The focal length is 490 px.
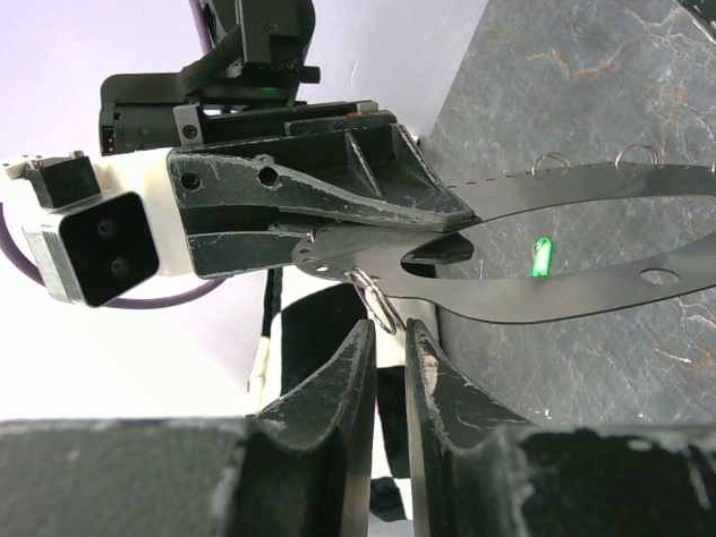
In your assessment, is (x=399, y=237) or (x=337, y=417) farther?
(x=399, y=237)

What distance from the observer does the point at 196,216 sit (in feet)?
0.685

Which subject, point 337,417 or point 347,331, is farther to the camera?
point 347,331

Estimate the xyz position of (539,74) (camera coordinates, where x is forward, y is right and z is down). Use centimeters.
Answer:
(57.2, 21.9, -23.4)

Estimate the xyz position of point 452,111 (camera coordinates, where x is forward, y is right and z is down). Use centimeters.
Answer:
(82.5, 16.2, -26.8)

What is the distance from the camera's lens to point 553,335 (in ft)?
1.646

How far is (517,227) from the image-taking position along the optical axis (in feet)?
1.944

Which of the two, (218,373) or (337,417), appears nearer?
(337,417)

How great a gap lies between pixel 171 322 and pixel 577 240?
27.79 inches

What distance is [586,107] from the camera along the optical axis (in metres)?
0.483

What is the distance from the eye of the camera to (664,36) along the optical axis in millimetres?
390

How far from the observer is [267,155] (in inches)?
8.18

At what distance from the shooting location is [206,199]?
203 mm

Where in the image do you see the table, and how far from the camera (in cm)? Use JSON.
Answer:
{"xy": [645, 382], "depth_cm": 37.9}

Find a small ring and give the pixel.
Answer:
(371,293)

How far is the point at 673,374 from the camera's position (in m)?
0.354

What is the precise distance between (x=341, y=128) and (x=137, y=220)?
0.319 ft

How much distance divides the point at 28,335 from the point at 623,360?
88.2 centimetres

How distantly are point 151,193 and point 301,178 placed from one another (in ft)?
0.237
